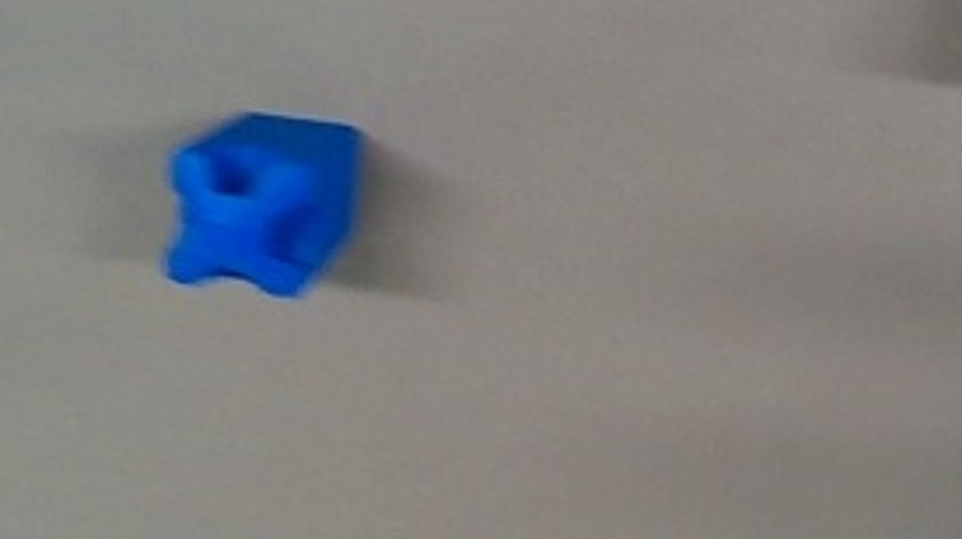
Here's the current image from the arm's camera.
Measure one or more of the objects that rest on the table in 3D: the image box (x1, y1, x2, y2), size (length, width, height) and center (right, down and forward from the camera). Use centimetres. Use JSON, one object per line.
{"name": "blue plastic block", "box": [164, 112, 364, 298], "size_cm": [5.1, 4.8, 9.0], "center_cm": [-7.1, -2.8, 48.6]}

